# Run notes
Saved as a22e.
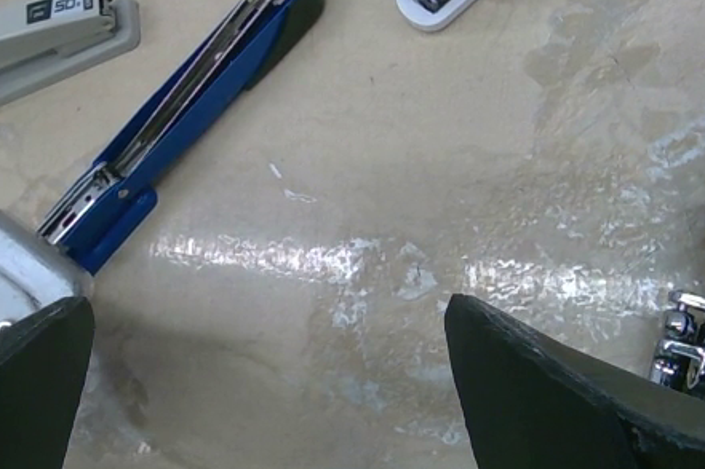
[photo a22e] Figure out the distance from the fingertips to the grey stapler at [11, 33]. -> 10.8 inches.
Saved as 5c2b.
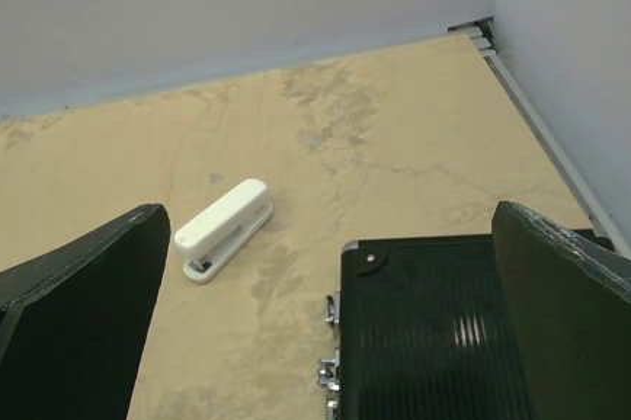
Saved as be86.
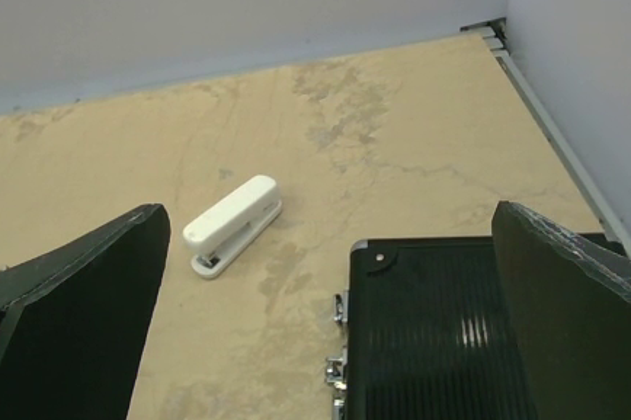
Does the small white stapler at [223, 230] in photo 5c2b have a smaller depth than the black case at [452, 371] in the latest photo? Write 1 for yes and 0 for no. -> 0
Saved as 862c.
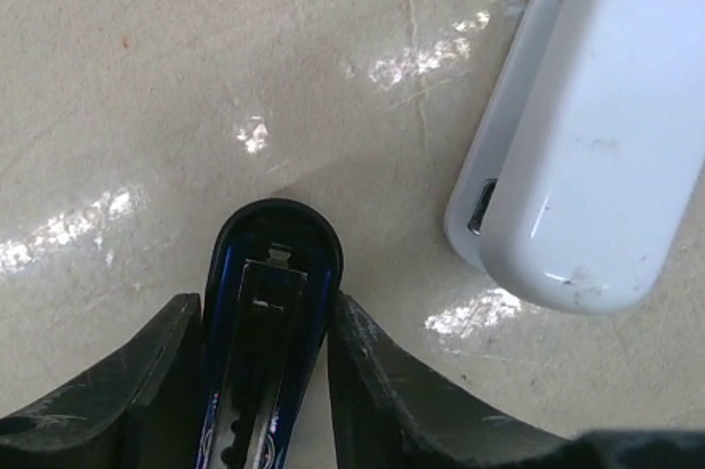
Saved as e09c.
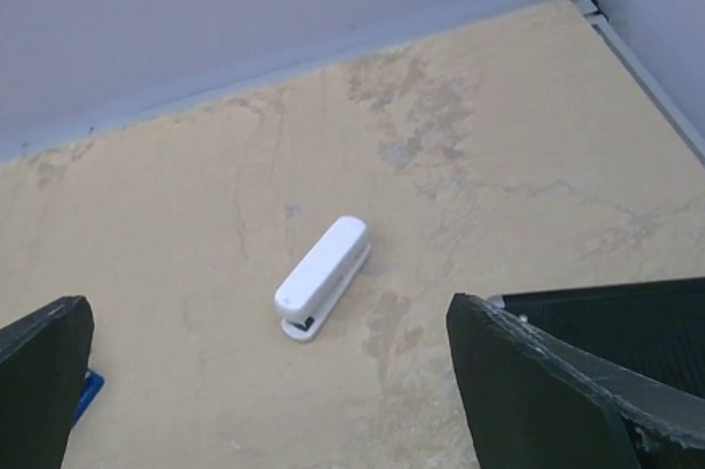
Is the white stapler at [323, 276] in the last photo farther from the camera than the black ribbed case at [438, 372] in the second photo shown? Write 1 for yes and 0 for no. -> 1
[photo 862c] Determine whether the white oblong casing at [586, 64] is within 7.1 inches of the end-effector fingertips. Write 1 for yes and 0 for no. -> 1
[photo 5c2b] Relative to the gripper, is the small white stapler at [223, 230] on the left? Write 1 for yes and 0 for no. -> 1
